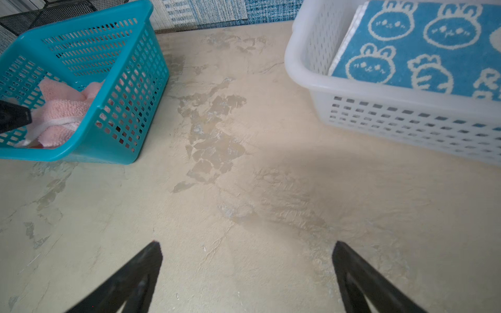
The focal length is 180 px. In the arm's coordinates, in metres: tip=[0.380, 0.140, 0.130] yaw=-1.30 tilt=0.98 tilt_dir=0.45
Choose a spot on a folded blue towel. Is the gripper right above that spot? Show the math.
Folded blue towel: at (423, 46)
Spot straight below the gripper: (272, 254)
Error right in the picture ≈ 0.197 m
Error up in the picture ≈ 0.201 m
Picture right, in the arm's axes = (cos(yaw), sin(yaw)) = (cos(-1.30), sin(-1.30)) = (0.267, -0.964)
Picture up, in the arm's axes = (-sin(yaw), cos(yaw)) = (0.964, 0.267)
Move = error right × picture right + error up × picture up = 0.197 × (0.267, -0.964) + 0.201 × (0.964, 0.267) = (0.246, -0.136) m
Target = tip + move = (0.380, 0.140) + (0.246, -0.136) = (0.626, 0.004) m
Distance to move = √(0.246² + (-0.136)²) = 0.281 m
Lined up (within 0.02 m)? 0.281 ≥ 0.02, so no
